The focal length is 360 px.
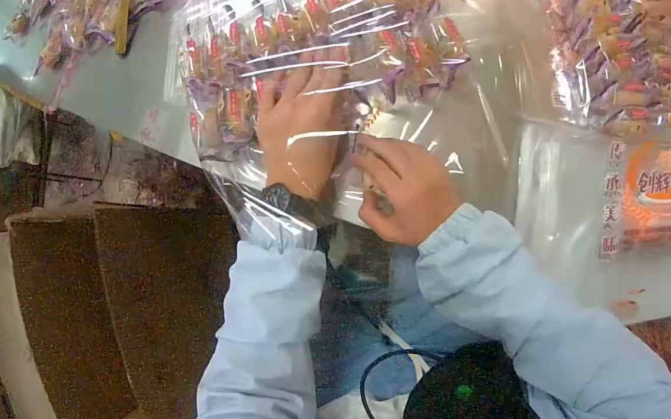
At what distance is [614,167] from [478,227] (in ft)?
0.658

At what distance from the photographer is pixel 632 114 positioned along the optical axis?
31.3cm

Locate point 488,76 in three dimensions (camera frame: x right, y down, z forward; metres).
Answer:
(0.188, -0.166, 0.402)

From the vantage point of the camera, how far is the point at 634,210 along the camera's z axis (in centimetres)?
34.8

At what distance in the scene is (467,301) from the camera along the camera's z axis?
0.371 m

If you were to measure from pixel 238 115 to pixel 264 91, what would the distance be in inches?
1.81

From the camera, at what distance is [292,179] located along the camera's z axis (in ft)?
1.135

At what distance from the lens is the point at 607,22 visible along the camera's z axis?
1.067 feet

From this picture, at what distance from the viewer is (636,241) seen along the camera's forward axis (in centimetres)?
34.9

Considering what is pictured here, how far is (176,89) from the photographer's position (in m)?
0.464

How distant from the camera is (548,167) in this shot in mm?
371

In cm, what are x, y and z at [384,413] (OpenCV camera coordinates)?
(4.8, 25.4, 39.4)

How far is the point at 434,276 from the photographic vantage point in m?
0.385

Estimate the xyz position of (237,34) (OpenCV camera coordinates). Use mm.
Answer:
(-124, -200, 384)

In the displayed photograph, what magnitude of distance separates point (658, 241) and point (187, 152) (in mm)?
655

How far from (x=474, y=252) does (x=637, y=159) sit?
25.7 cm

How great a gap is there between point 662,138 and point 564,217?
18.5 cm
